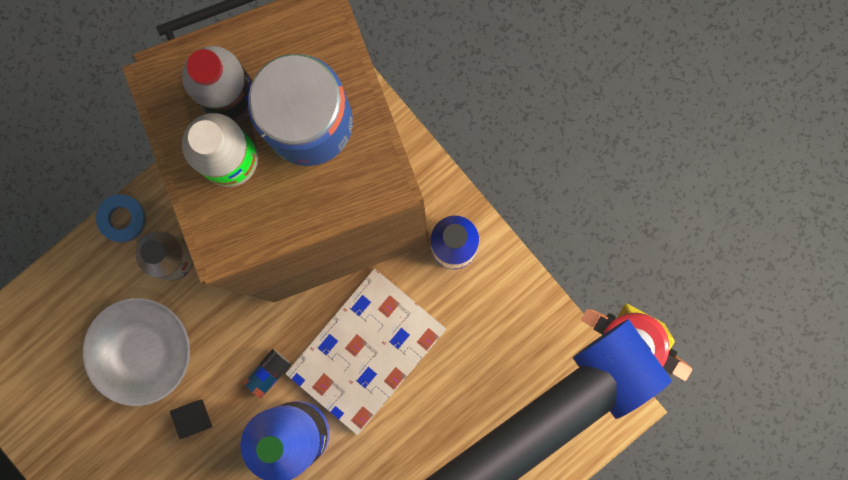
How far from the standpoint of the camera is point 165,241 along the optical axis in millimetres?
1856

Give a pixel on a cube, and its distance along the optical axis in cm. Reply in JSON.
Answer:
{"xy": [191, 419], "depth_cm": 191.0}

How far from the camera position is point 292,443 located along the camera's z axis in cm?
167.5

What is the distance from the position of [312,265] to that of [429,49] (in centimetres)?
113.9

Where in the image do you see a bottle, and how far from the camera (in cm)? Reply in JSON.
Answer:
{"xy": [217, 82], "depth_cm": 127.9}

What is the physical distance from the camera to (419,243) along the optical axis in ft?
6.20

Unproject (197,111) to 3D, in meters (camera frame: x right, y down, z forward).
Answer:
(-0.222, -0.126, 1.410)

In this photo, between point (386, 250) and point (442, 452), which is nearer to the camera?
point (386, 250)

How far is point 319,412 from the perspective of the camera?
1.92 meters

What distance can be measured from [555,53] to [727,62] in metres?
0.32

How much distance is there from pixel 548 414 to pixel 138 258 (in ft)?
2.30

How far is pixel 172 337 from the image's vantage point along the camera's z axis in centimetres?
194.9

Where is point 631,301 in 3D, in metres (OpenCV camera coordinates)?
(0.381, 0.113, 2.647)

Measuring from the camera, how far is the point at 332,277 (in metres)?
1.91

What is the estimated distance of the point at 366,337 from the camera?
6.361ft

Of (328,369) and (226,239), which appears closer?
(226,239)

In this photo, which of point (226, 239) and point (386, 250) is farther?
point (386, 250)

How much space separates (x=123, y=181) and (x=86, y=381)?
2.583 feet

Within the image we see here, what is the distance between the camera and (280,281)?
1672mm
